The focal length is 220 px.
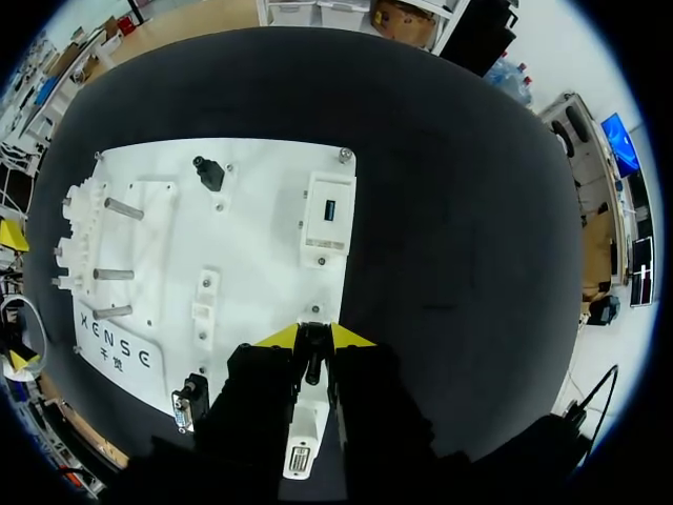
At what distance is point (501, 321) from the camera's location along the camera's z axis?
151mm

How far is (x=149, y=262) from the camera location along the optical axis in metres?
0.13

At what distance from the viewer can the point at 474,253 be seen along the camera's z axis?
158 millimetres

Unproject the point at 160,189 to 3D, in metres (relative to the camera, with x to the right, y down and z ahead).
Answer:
(-0.132, -0.046, 0.139)

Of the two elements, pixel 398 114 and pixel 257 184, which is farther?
pixel 398 114

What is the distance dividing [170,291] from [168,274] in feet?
0.04

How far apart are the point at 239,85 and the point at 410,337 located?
271 millimetres

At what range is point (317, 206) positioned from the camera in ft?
0.42

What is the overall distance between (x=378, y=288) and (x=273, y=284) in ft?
0.23

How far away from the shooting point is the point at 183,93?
162mm

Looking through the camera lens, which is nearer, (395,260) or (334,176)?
(334,176)

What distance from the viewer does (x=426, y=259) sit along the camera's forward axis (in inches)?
6.12

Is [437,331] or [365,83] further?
[365,83]

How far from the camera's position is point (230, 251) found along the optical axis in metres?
0.14

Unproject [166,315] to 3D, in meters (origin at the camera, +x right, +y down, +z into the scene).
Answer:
(-0.120, 0.052, 0.132)

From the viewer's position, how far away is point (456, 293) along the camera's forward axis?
153 millimetres

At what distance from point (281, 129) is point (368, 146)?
0.07 meters

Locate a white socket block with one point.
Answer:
(300, 442)
